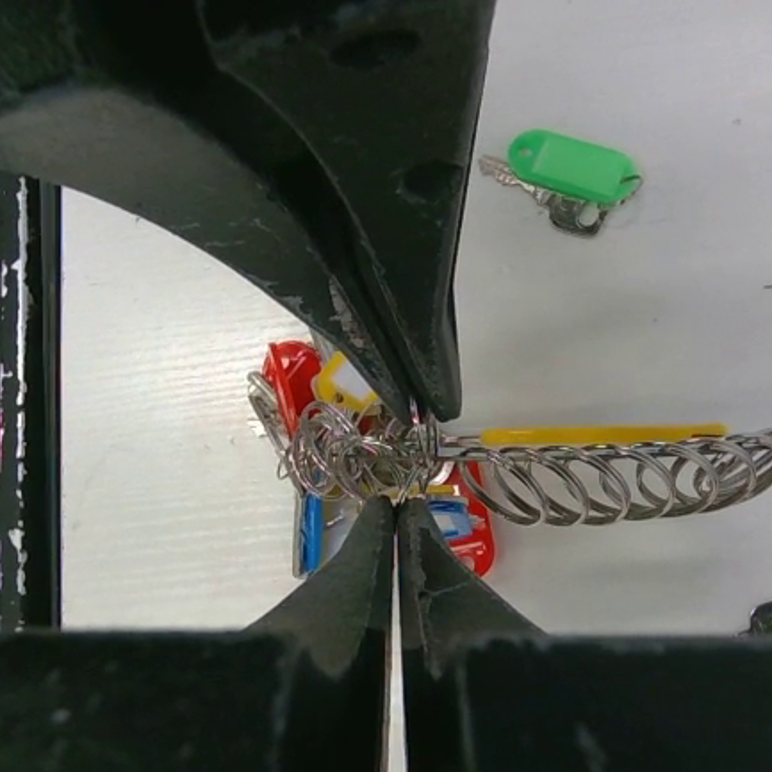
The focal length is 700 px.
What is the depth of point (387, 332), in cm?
12.0
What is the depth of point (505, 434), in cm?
24.3
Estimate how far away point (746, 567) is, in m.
0.232
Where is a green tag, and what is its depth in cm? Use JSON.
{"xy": [562, 164], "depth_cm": 25.5}
